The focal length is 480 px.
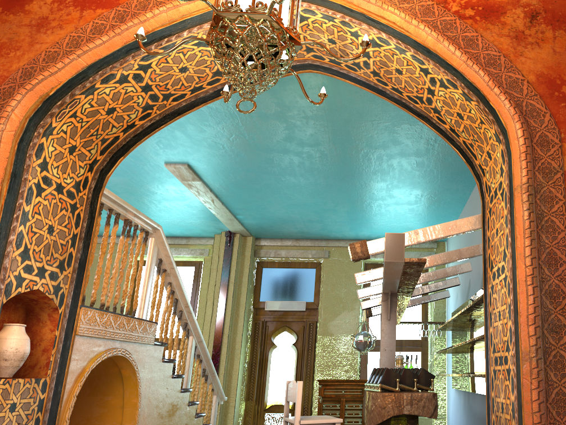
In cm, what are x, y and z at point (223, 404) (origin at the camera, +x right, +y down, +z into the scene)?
(-114, 399, 1028)

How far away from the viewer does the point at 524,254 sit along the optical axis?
2.94 metres

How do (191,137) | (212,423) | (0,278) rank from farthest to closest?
(212,423), (191,137), (0,278)

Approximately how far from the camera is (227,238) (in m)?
11.2

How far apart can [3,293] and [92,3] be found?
2.26m

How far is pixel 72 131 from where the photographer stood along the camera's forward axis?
4474mm

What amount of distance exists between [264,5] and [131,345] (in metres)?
4.13

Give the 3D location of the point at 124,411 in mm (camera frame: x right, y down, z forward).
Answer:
(-1663, 2190, 5670)

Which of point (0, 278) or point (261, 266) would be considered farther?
point (261, 266)

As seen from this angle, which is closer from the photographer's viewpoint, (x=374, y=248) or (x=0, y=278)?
(x=0, y=278)

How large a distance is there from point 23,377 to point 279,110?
3.62 metres

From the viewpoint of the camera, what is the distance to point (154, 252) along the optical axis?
20.5 ft

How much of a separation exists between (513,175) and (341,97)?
276 centimetres

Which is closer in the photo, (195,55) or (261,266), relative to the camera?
(195,55)

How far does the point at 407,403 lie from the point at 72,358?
2.93 metres

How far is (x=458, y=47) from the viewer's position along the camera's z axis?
3514 mm

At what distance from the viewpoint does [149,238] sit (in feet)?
20.6

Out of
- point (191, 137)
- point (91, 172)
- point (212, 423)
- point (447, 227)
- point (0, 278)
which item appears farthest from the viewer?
point (212, 423)

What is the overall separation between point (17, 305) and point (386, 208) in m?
6.12

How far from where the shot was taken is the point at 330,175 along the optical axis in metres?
7.73

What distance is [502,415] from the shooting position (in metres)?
3.22

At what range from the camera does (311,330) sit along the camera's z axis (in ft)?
35.8

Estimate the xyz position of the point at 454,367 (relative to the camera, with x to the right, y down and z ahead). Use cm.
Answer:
(324, 293, 850)
